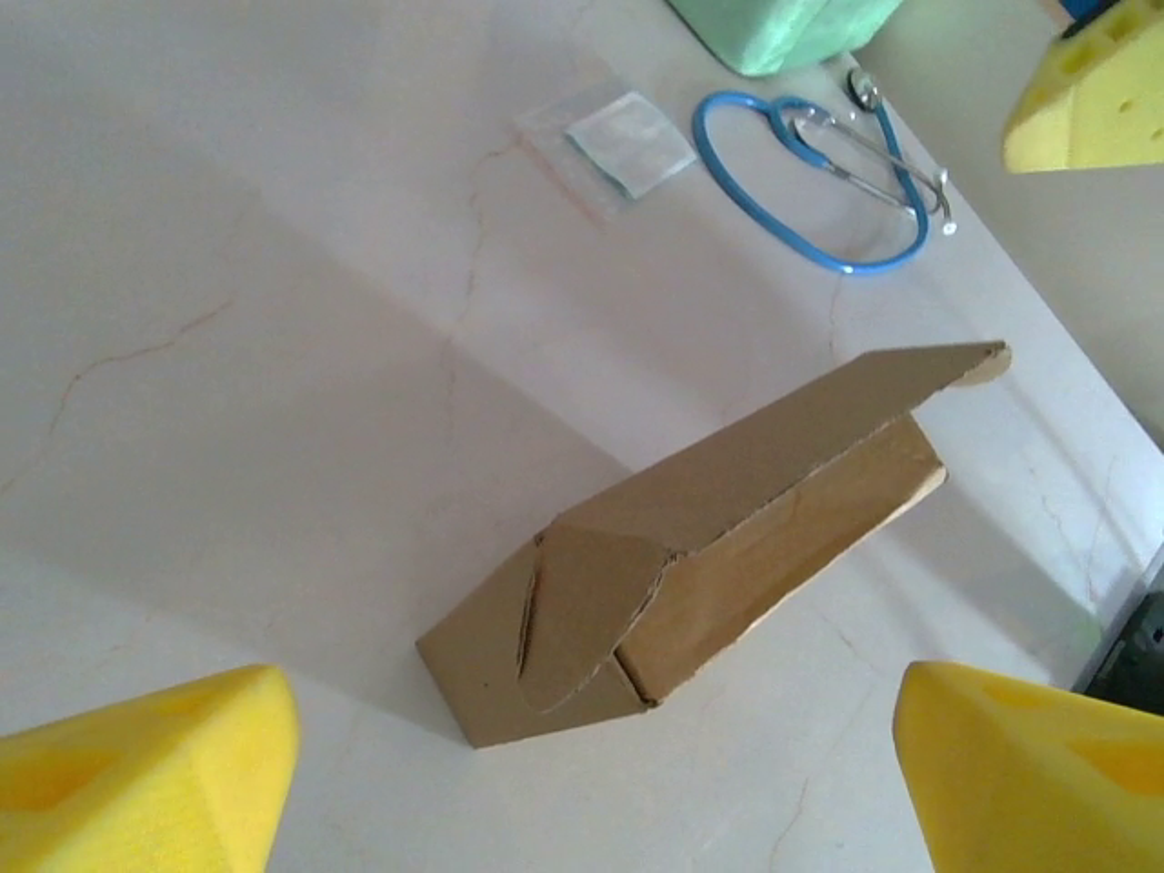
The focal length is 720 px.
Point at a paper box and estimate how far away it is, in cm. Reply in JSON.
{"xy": [648, 577], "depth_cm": 15.0}
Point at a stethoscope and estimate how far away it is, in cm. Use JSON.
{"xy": [806, 113], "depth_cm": 59.6}
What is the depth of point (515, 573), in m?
0.207
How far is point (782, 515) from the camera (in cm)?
21.0
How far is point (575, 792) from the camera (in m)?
0.302
